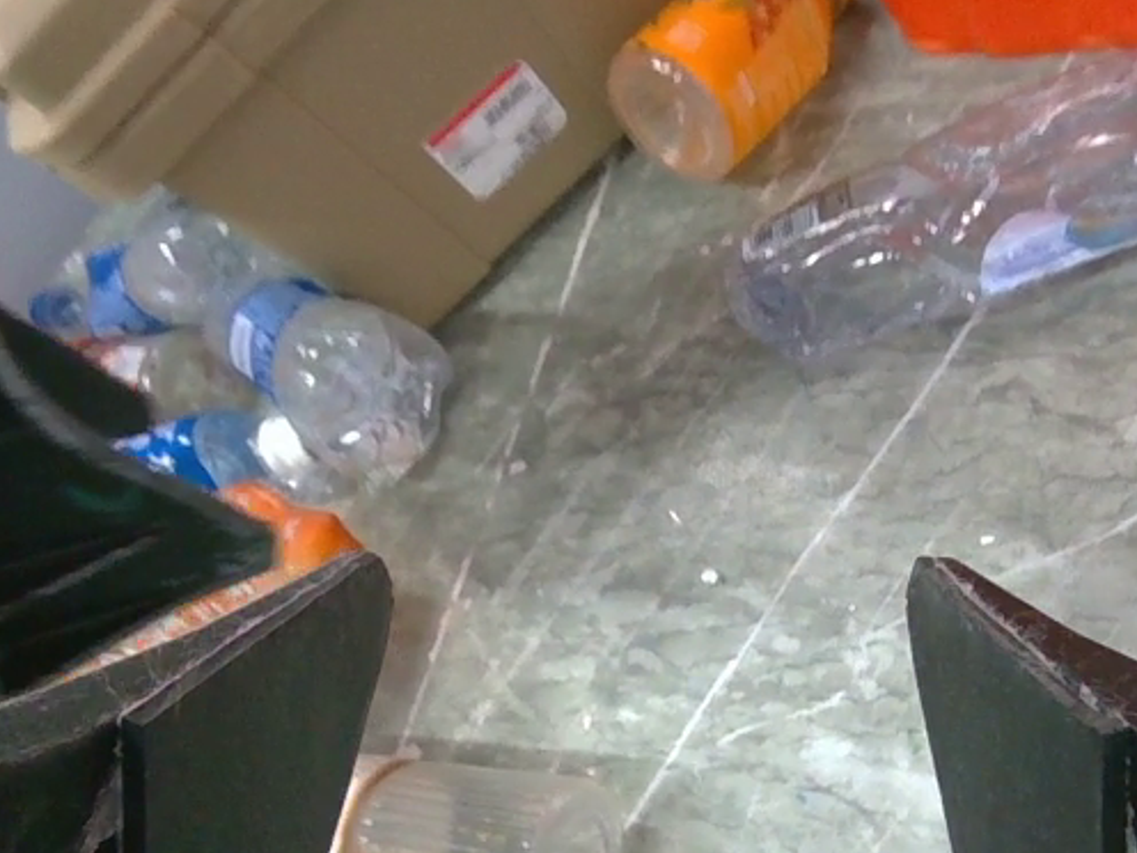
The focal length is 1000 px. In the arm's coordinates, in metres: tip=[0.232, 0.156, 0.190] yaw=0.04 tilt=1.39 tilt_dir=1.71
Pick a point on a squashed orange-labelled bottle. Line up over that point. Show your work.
Squashed orange-labelled bottle: pixel (727, 60)
Going straight down, the gripper lands at: (982, 774)
Error right in the picture: about -0.041 m
Error up in the picture: about 0.251 m
Picture right, in the arm's axes = (cos(yaw), sin(yaw)) = (cos(0.04), sin(0.04)) = (0.999, 0.040)
Picture up, in the arm's axes = (-sin(yaw), cos(yaw)) = (-0.040, 0.999)
Move = error right * picture right + error up * picture up = -0.041 * (0.999, 0.040) + 0.251 * (-0.040, 0.999) = (-0.051, 0.249) m
Goal = tip + move = (0.232, 0.156) + (-0.051, 0.249) = (0.181, 0.405) m
Length of the move = sqrt((-0.051)^2 + 0.249^2) = 0.254 m
Lined up to begin with (within 0.02 m)? 0.254 >= 0.02, so no
